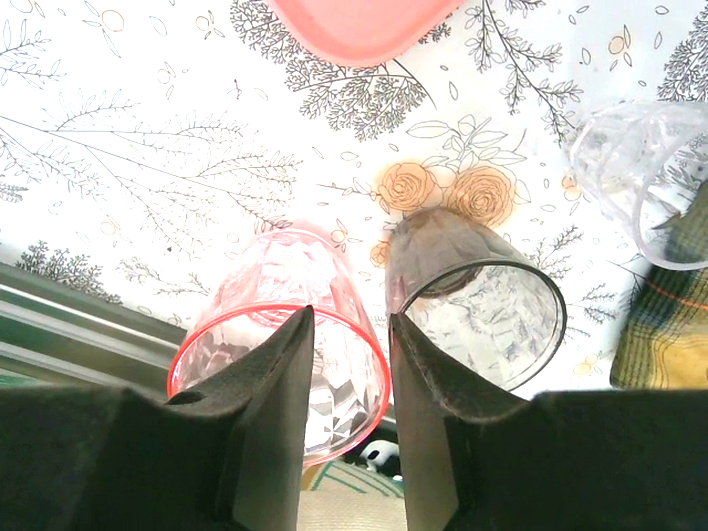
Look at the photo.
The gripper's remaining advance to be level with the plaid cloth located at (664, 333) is 53 mm.
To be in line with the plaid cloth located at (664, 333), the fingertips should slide 185 mm to the right.
